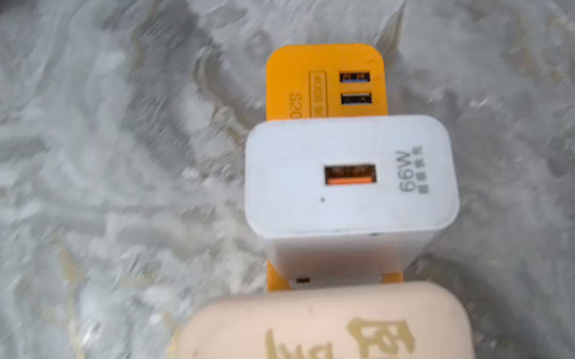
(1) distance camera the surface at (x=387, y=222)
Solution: The range from the camera to the surface at (x=387, y=222) is 3.1 inches.
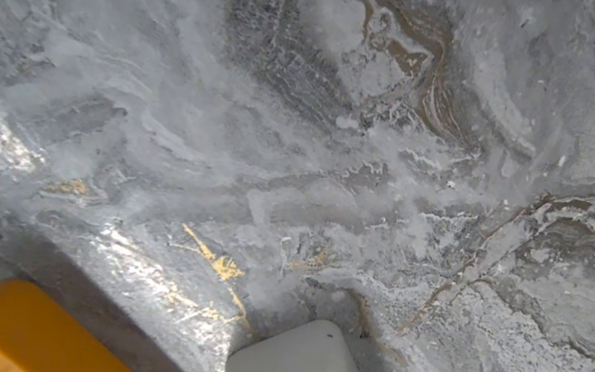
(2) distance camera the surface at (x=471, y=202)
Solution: The range from the camera to the surface at (x=471, y=202) is 6.8 inches.
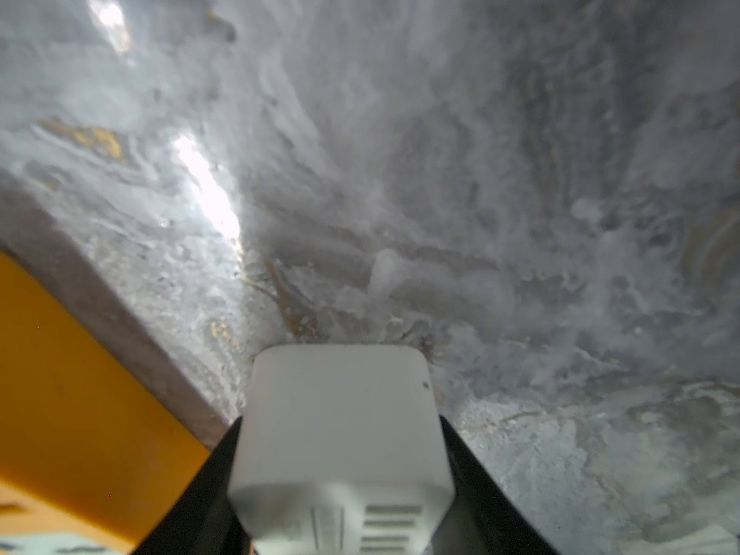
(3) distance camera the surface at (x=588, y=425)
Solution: The range from the camera to the surface at (x=588, y=425) is 4.1 inches.
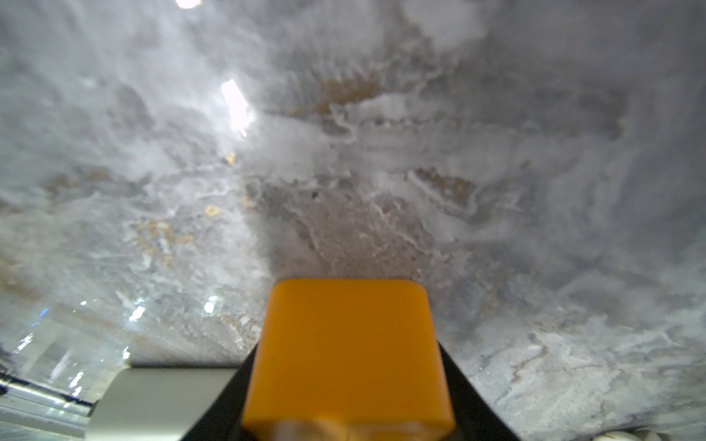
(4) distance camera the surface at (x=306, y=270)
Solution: The range from the camera to the surface at (x=306, y=270) is 2.6 inches.
